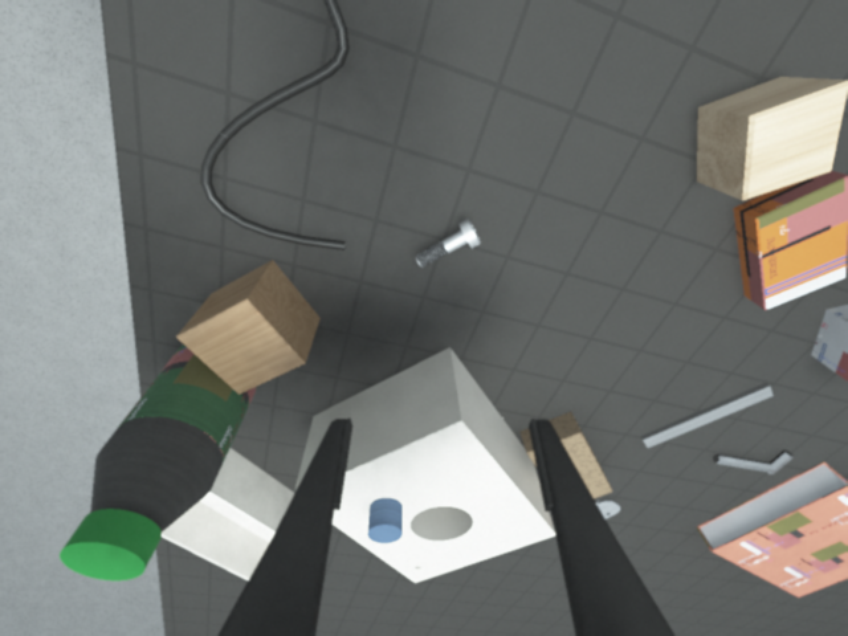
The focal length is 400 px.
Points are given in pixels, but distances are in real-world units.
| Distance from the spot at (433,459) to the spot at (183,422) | 13.0 cm |
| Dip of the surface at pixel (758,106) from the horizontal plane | 88° |
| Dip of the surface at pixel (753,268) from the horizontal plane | 90° |
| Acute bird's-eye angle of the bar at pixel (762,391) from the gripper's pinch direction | 35° |
